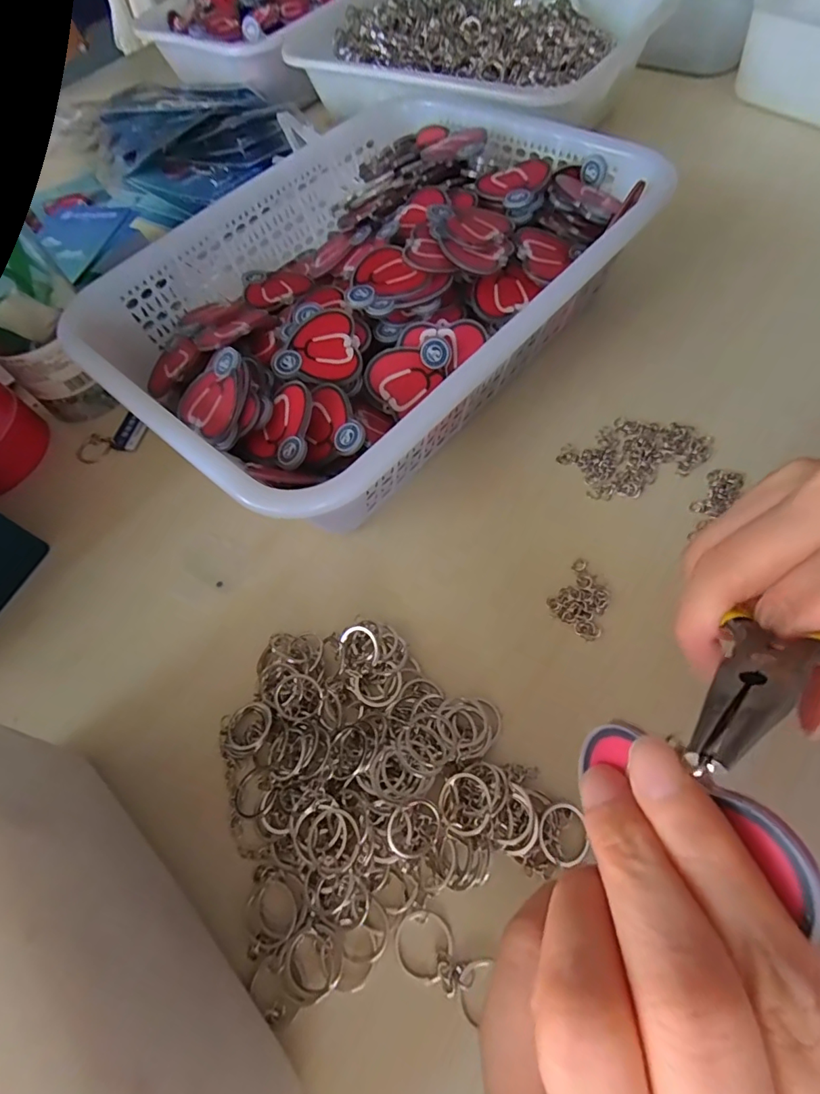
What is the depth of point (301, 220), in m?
0.313
